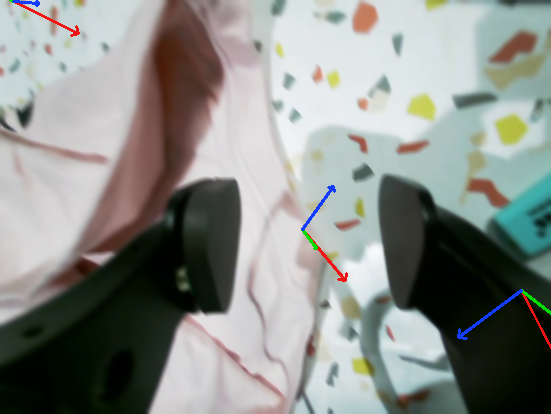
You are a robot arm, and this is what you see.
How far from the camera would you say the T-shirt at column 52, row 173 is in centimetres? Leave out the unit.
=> 26.6
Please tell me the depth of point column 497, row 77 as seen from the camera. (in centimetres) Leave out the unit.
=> 12.5
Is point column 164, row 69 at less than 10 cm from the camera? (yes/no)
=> no
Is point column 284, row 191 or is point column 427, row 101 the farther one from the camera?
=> point column 284, row 191
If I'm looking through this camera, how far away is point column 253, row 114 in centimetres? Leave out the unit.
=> 18.2
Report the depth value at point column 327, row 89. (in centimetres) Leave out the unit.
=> 15.9
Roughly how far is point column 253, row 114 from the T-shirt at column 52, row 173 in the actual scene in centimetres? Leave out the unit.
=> 18.7
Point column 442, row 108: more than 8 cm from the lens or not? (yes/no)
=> yes
